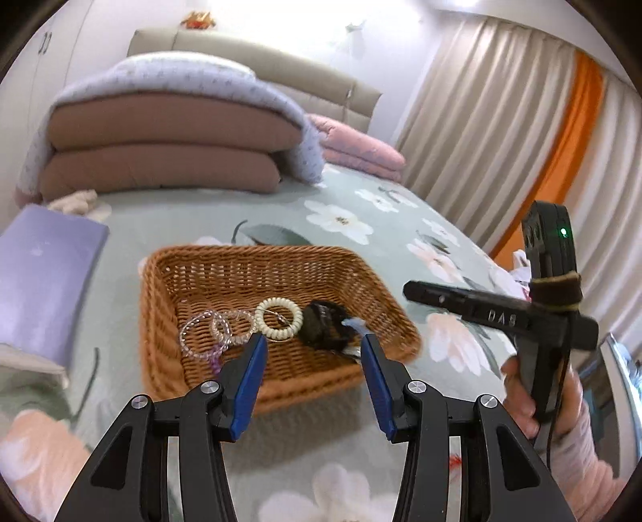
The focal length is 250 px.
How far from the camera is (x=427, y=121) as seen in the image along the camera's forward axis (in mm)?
1707

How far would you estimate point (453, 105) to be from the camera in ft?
4.807

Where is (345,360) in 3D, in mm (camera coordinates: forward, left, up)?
(273, -34, -99)

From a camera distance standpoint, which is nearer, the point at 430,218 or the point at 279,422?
the point at 279,422

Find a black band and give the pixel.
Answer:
(323,329)

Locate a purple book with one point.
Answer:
(44, 281)

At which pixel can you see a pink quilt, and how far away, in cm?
[361,149], 120.1 cm

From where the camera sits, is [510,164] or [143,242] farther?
[510,164]

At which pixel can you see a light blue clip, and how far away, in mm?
(355,323), 273 mm

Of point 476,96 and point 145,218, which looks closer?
point 145,218

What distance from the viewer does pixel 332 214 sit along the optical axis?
0.632 meters

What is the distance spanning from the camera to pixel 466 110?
4.516 ft

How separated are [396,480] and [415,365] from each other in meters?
0.173

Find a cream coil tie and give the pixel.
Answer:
[279, 319]

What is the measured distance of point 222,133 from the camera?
446mm

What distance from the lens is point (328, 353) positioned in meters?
0.272

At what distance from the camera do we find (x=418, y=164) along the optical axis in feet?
6.162

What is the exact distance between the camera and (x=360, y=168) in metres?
1.286

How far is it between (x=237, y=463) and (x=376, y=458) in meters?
0.138

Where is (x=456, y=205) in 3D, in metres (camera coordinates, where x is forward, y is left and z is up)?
(1.638, -1.072, 0.535)

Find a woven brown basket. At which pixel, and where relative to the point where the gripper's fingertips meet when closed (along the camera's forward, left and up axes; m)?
(257, 254), offset (0.159, 0.070, 0.059)

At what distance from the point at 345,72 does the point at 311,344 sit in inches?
81.02

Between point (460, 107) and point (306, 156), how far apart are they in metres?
1.723
